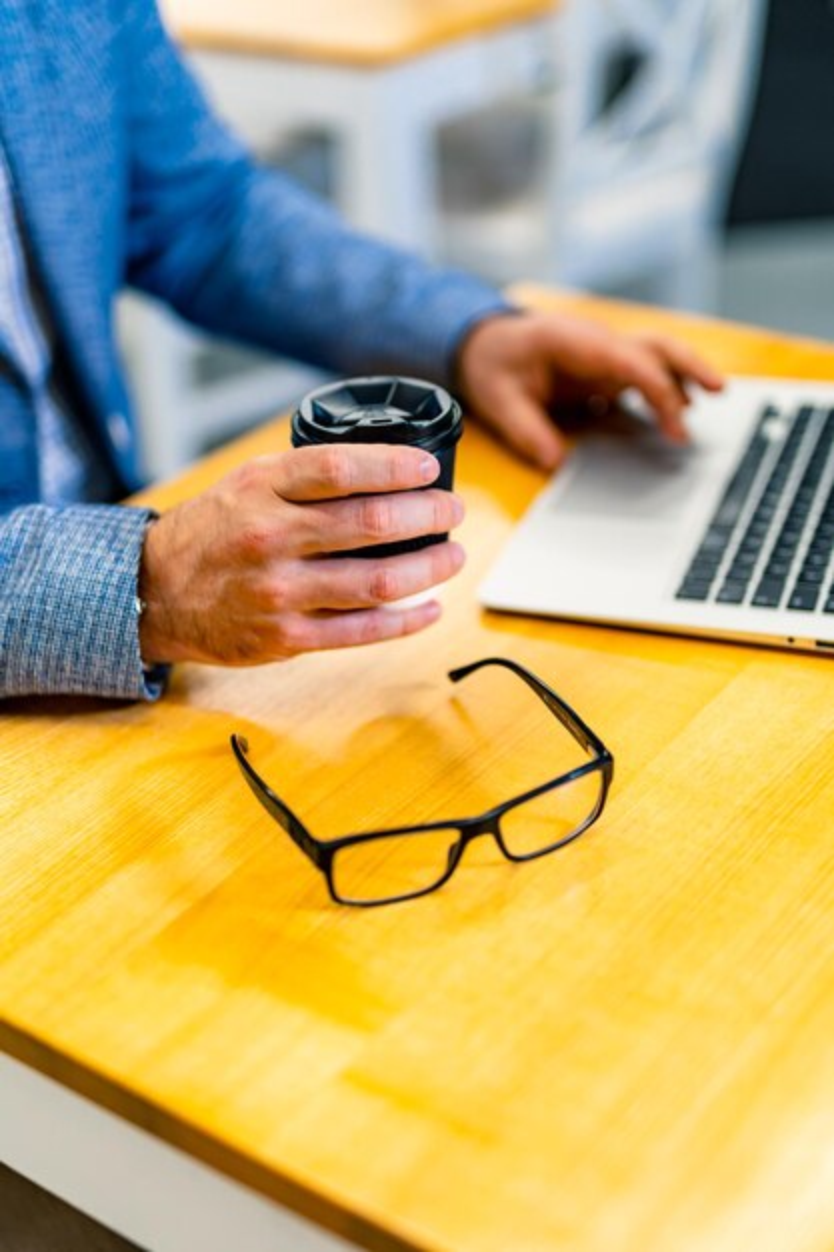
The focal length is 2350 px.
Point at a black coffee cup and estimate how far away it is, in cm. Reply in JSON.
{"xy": [385, 427], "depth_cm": 104.9}
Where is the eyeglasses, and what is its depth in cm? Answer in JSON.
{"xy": [447, 841], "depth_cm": 101.2}
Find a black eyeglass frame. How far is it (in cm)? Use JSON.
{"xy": [463, 825], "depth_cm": 98.5}
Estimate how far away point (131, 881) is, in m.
1.005
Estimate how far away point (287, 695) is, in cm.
113.0
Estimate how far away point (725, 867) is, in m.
0.989
